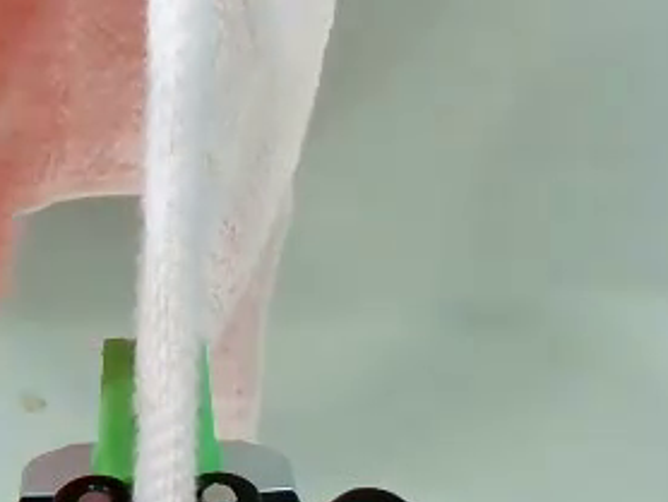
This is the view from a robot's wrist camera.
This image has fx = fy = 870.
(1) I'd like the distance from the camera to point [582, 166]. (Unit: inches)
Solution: 19.2
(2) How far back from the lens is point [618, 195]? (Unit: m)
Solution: 0.490
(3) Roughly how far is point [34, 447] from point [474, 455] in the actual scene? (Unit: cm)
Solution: 30.6
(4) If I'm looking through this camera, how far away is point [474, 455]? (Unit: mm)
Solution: 550
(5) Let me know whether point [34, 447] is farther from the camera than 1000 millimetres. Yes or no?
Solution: No.
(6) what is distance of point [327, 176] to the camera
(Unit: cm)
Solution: 50.7
